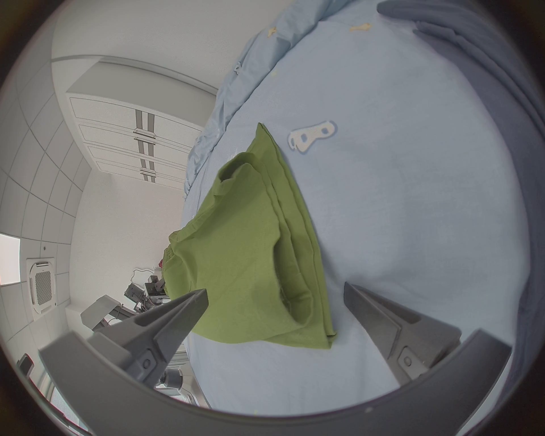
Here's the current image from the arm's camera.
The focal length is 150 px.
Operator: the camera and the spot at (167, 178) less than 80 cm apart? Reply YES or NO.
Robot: NO
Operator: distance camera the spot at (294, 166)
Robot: about 13.9 cm
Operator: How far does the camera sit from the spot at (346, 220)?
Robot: about 8.8 cm
